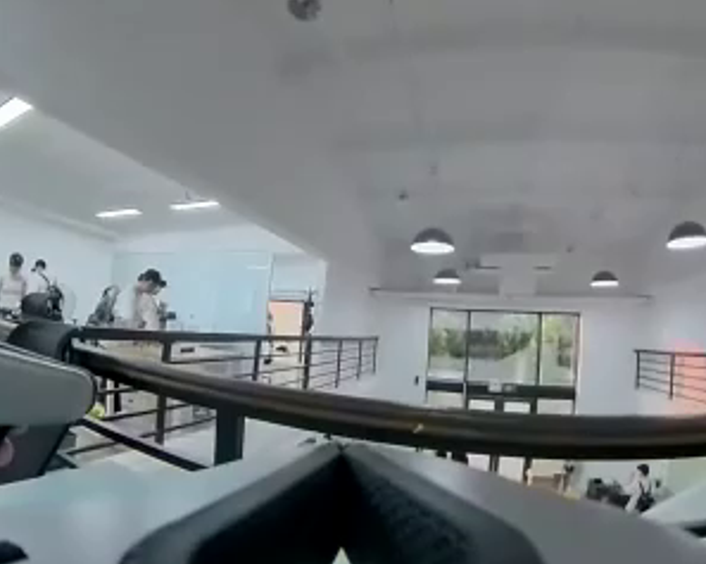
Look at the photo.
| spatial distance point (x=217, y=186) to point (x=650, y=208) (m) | 6.4 |
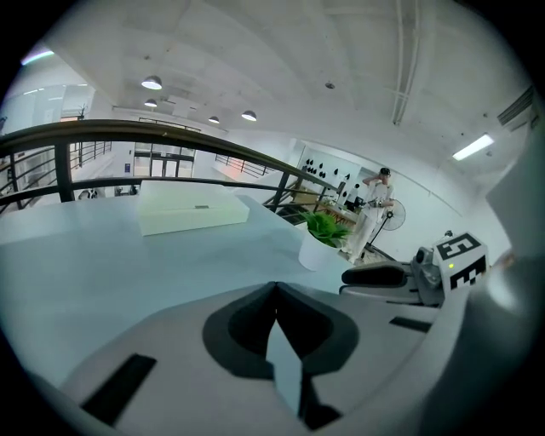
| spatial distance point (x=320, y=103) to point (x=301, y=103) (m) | 0.7 |
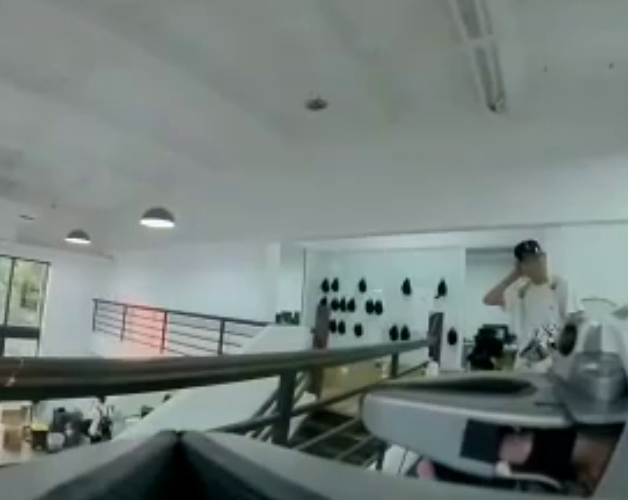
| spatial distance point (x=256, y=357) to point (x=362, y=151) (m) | 3.9 |
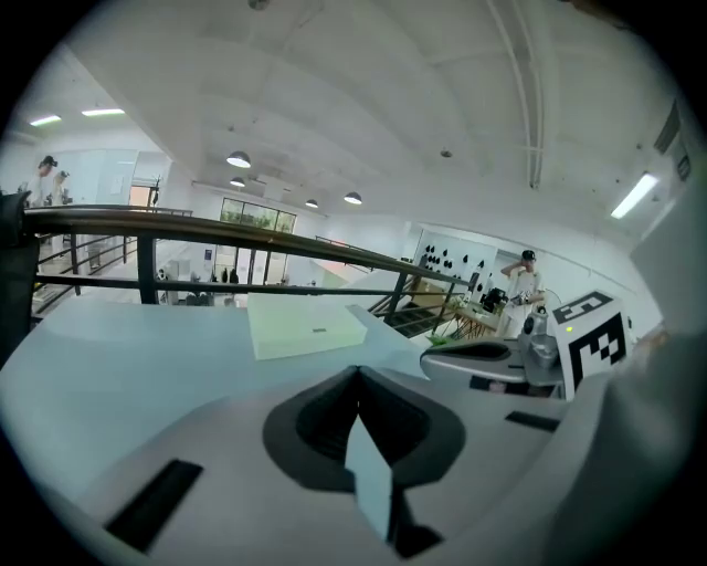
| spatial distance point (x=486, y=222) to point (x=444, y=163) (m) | 1.8 |
